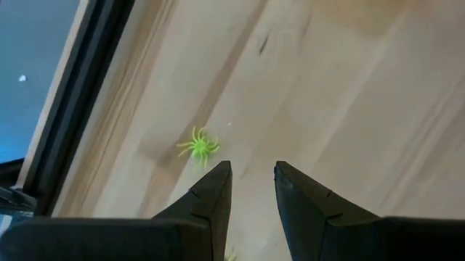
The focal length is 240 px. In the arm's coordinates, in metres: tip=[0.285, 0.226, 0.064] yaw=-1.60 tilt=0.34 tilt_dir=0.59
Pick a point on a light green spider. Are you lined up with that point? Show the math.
Light green spider: at (197, 147)
Spot straight below the gripper: (266, 150)
Error right in the image ≈ -0.054 m
Error up in the image ≈ 0.000 m
Image right, in the arm's axes = (cos(yaw), sin(yaw)) = (cos(-1.60), sin(-1.60)) = (-0.029, -1.000)
Image up, in the arm's axes = (-sin(yaw), cos(yaw)) = (1.000, -0.029)
Move = error right × image right + error up × image up = -0.054 × (-0.029, -1.000) + 0.000 × (1.000, -0.029) = (0.002, 0.054) m
New position = tip + move = (0.285, 0.226) + (0.002, 0.054) = (0.287, 0.280) m
Length of the move = √(0.002² + 0.054²) = 0.054 m
Lined up (within 0.02 m)? 0.054 ≥ 0.02, so no
